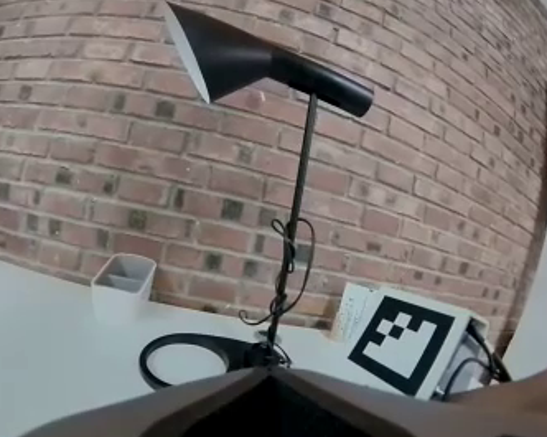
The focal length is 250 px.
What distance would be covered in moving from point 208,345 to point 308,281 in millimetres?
281

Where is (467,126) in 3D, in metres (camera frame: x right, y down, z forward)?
(0.574, -0.289, 0.629)

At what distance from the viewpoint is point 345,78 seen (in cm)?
32.3

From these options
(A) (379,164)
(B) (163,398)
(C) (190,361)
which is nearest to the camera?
(B) (163,398)

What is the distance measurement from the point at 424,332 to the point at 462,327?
0.02m

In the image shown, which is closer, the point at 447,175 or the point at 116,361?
the point at 116,361

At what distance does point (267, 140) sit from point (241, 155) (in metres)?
0.06

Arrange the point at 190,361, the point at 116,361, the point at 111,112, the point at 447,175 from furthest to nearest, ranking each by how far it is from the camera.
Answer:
the point at 447,175, the point at 111,112, the point at 190,361, the point at 116,361

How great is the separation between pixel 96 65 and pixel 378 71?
0.65 m

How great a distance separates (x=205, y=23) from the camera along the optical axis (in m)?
0.25

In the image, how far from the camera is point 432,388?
0.312ft

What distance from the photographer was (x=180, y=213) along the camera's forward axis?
1.632 ft

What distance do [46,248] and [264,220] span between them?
1.638 feet

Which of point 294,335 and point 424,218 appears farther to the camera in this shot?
point 424,218

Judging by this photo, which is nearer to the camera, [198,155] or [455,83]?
[198,155]

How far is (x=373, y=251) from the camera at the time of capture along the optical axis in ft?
1.94

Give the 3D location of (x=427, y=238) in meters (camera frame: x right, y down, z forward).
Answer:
(0.424, 0.046, 0.624)

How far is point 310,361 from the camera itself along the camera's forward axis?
0.40 m

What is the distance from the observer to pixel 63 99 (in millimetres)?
426

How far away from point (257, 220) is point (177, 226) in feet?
0.56

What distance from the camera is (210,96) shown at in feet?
0.99

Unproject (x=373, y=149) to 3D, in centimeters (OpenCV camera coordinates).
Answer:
(23.7, -16.9, 57.2)

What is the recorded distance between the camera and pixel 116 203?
468 mm
